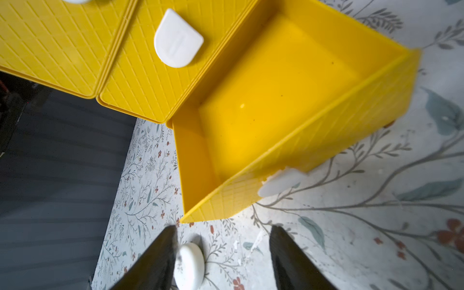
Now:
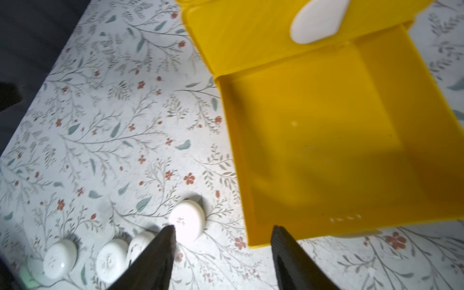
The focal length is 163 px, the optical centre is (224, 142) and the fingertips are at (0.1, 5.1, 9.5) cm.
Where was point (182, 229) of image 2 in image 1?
[181, 278]
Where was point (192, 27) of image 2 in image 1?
[112, 104]
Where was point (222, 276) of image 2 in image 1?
out of view
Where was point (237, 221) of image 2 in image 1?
[231, 257]
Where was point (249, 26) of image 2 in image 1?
[144, 80]
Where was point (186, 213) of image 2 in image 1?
[183, 259]
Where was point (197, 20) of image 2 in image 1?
[110, 98]
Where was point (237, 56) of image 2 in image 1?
[162, 101]
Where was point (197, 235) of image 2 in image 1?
[195, 283]
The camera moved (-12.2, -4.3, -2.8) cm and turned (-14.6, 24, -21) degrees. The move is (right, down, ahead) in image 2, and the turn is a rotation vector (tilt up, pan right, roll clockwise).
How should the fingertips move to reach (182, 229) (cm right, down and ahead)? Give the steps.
Match in image 1: (181, 278)
Lens distortion: small
Without the rotation = (181, 278) rotated by (14.6, -24, 21) degrees = (62, 207)
Disparity in x = 62 − 182 = -120 px
Pixels from centre = 62 − 224 = -162 px
Depth = (focal length × move right − pixels from centre × move ahead) / disparity = (163 × (-12.2) − (-162) × (-2.8)) / (-120) = (-1988.6 − 453.6) / (-120) = -2442.2 / (-120) = 20.4 cm
Right of the camera ≈ -5.2 cm
Down from the camera ≈ 10.3 cm
Offset = (right, down, depth) − fingertips = (-5.2, 10.3, 20.4) − (0.1, 5.1, 9.5) = (-5.3, 5.2, 10.9) cm
Between the fingers? no
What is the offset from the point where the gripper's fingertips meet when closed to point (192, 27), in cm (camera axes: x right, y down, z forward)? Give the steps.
Match in image 1: (112, 104)
Lens distortion: small
Without the rotation = (112, 104) rotated by (14.6, -24, 21) degrees = (-28, -75)
Disparity in x = -28 − 192 = -220 px
Pixels from centre = -28 − 224 = -252 px
Depth = (focal length × move right − pixels from centre × move ahead) / disparity = (163 × (-12.2) − (-252) × (-2.8)) / (-220) = (-1988.6 − 705.6) / (-220) = -2694.2 / (-220) = 12.2 cm
Right of the camera ≈ -2.4 cm
Down from the camera ≈ -7.9 cm
Offset = (right, down, depth) − fingertips = (-2.4, -7.9, 12.2) − (0.1, 5.1, 9.5) = (-2.5, -13.0, 2.7) cm
Between the fingers? no
